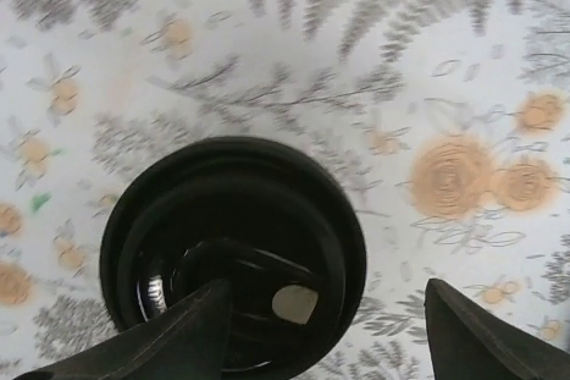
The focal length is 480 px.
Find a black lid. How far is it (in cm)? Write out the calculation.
Location: (245, 211)
Edge pixels: (126, 190), (350, 323)
Span in the image = sqrt((350 - 126)^2 + (323 - 190)^2) = 261 px
True span: about 8.3 cm
Depth = focal length * true span / span in the image = 480 * 8.3 / 261 = 15.3 cm
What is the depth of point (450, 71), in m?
0.234
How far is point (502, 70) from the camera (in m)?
0.235
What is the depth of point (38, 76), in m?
0.226
